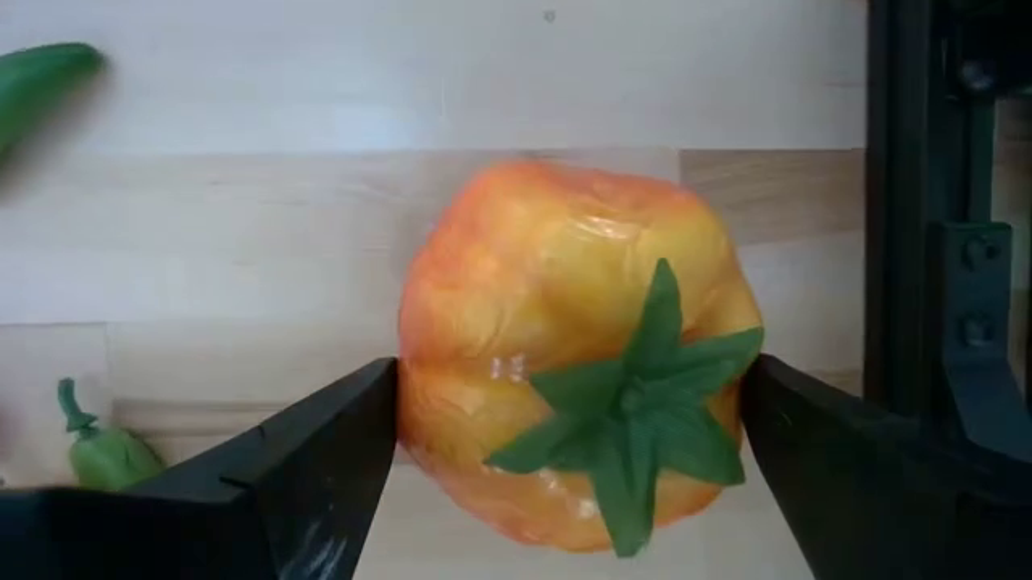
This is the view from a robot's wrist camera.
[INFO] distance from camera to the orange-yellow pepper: 0.093 metres
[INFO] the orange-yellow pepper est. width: 0.065 metres
